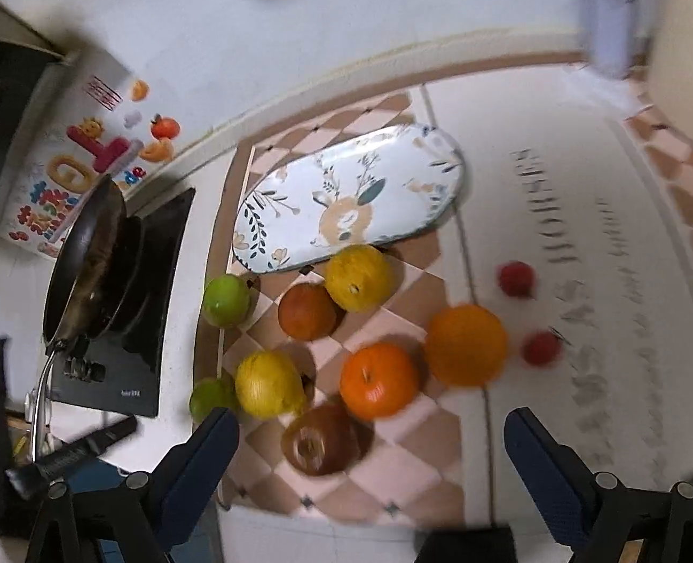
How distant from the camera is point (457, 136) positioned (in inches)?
13.64

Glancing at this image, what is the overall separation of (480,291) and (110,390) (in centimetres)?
59.6

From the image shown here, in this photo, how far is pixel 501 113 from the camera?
0.335 metres

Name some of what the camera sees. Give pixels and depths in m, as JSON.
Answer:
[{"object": "hob", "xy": [159, 285], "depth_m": 0.474}, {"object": "oval tray", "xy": [416, 168], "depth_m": 0.339}, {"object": "mat", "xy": [522, 232], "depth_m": 0.272}, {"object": "pan", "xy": [90, 264], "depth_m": 0.357}]

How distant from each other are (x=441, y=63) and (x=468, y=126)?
0.155 m

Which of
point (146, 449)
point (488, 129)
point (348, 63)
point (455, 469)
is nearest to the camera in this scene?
point (455, 469)

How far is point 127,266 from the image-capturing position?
43.8 cm

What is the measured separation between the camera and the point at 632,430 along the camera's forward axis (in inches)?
6.50

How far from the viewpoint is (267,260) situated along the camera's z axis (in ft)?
1.205

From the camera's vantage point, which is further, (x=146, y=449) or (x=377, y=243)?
(x=146, y=449)

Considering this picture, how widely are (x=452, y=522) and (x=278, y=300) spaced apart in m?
0.278

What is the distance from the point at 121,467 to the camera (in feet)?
1.271

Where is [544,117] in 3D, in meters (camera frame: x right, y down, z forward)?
(0.231, -0.207, 0.309)

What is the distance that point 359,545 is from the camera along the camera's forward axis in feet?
2.790

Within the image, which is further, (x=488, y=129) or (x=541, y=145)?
(x=488, y=129)

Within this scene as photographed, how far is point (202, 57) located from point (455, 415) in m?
0.566

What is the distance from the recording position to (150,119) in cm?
46.6

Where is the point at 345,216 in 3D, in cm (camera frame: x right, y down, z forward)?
(-0.1, -7.1, 35.3)
